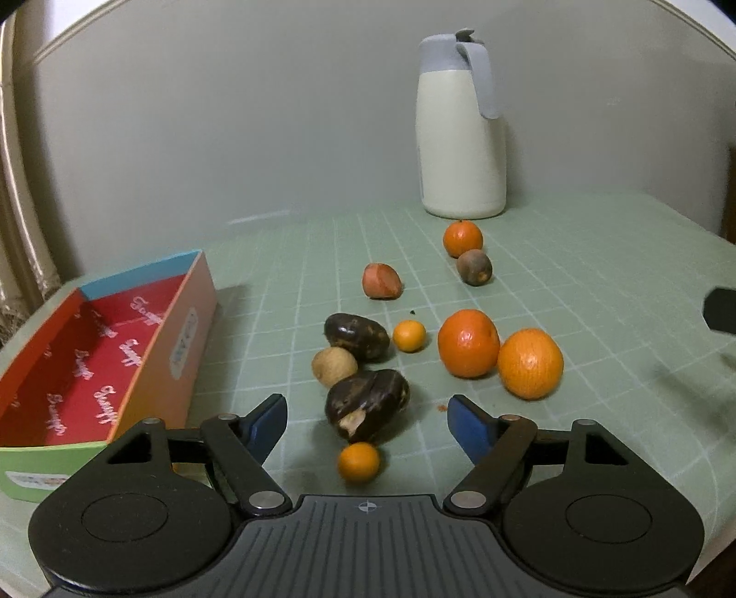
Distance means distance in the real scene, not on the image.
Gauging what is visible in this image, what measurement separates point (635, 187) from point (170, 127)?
93.5cm

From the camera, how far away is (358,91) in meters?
0.458

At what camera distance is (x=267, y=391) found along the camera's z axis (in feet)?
0.699

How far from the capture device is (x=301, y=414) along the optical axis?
0.193 meters

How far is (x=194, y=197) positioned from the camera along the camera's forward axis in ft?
1.710

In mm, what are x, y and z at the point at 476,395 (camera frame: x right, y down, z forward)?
(63, 46, 189)

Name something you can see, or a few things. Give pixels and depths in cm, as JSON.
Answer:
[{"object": "white jug", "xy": [460, 134], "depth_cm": 38.0}, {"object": "pale round fruit", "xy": [335, 366], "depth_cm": 19.4}, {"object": "small orange fruit", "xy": [359, 461], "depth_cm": 14.5}, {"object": "tabletop", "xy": [575, 285], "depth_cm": 27.5}, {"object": "open red-lined box", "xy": [83, 364], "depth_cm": 25.1}]

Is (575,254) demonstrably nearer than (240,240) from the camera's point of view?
Yes

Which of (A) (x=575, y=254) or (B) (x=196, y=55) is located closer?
(A) (x=575, y=254)

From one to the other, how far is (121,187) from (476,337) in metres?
0.655

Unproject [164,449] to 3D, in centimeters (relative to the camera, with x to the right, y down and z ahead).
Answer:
(-5.2, 3.4, 7.3)

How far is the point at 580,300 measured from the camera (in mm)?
255

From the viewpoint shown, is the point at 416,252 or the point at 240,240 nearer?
the point at 416,252

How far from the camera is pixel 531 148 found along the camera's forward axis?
0.511 m

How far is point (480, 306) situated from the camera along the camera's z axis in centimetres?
26.7

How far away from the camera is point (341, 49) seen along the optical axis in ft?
1.372

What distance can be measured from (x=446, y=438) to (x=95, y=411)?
0.252m

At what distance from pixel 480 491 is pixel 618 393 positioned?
165mm
